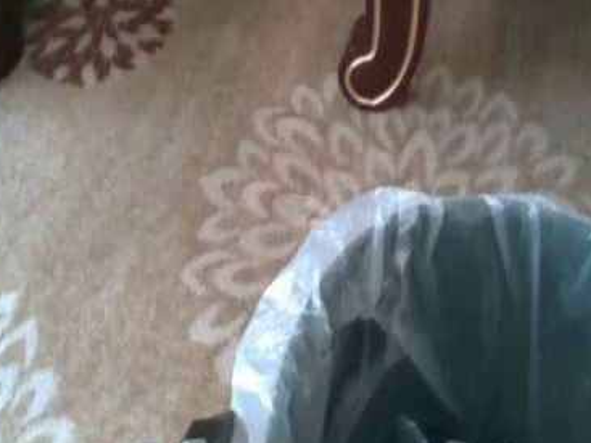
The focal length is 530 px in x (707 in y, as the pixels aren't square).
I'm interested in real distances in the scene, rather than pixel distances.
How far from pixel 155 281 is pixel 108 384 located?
3.97 inches

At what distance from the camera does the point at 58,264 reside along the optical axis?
1.982 feet

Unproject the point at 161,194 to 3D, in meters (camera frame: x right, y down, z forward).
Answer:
(-0.165, -0.025, 0.650)

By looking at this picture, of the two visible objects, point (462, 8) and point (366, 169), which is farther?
point (462, 8)

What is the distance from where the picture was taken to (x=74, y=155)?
2.264ft

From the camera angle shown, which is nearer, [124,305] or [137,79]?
[124,305]

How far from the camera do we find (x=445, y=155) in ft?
2.123

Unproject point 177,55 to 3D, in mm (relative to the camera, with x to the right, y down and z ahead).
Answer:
(-175, -185, 790)

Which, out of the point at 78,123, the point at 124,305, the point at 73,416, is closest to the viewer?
the point at 73,416

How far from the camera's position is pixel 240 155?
0.678 meters

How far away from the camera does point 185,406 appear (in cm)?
51.2

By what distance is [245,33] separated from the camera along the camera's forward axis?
0.810m

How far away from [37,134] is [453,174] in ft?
1.802

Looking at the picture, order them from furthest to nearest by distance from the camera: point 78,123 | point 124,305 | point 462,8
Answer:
point 462,8
point 78,123
point 124,305

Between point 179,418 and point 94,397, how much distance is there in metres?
0.094

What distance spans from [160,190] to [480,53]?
461mm

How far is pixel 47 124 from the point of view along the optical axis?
726 mm

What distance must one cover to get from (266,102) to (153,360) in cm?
31.5

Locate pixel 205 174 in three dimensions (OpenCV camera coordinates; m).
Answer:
(-0.113, -0.044, 0.664)

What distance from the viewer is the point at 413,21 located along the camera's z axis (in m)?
0.632

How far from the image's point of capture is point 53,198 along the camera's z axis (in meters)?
0.654

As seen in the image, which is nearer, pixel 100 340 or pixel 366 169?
pixel 100 340

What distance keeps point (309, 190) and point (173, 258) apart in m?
0.175
